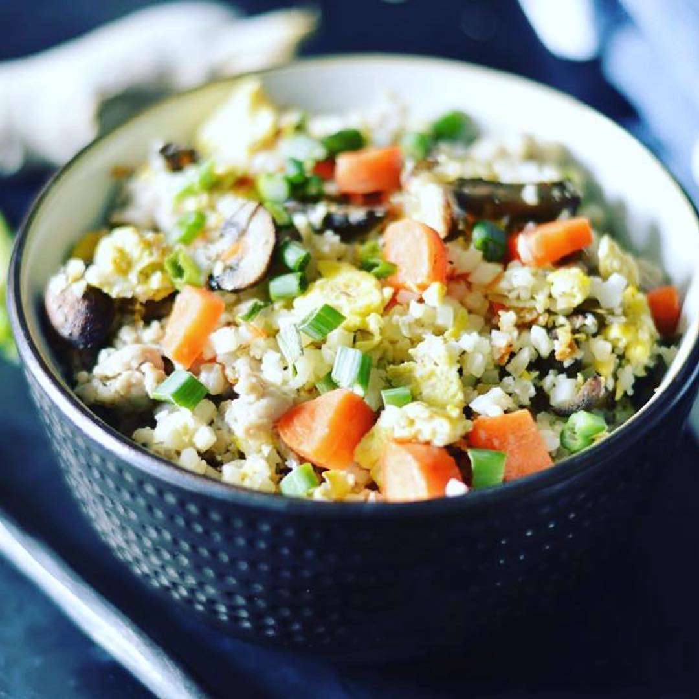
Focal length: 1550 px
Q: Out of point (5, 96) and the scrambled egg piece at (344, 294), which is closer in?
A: The scrambled egg piece at (344, 294)
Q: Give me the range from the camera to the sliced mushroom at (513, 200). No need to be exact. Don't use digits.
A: Fourteen inches
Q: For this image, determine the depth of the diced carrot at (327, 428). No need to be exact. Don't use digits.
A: Twelve inches
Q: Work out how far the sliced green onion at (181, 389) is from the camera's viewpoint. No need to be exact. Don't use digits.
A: Twelve inches
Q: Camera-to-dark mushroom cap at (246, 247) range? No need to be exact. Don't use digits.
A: Thirteen inches
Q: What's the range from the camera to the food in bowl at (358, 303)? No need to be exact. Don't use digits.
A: Thirteen inches
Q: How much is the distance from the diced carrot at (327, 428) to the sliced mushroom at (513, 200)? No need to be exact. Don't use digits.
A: Three inches
